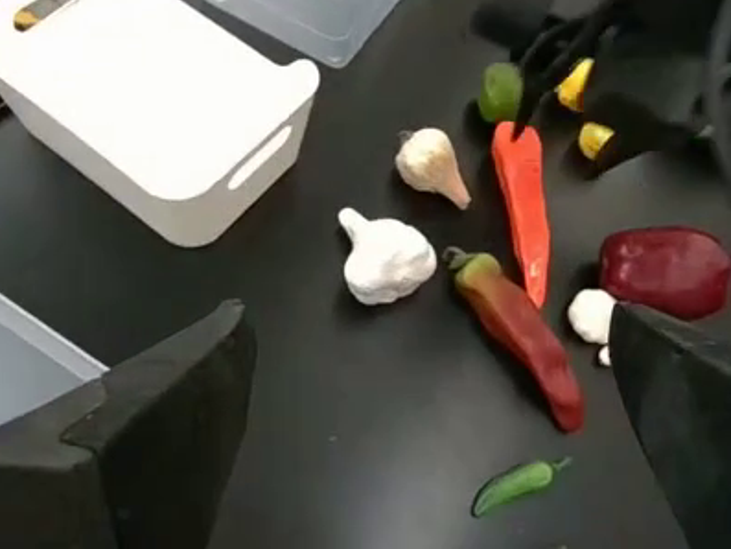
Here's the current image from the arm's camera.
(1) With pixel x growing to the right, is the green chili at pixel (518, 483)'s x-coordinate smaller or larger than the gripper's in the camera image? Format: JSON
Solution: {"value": "larger"}
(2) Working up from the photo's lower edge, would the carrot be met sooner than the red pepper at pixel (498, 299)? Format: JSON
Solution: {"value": "no"}
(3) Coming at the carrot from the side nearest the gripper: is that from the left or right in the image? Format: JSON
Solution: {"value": "left"}
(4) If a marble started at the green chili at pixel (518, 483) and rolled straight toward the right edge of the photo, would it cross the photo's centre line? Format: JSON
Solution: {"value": "no"}
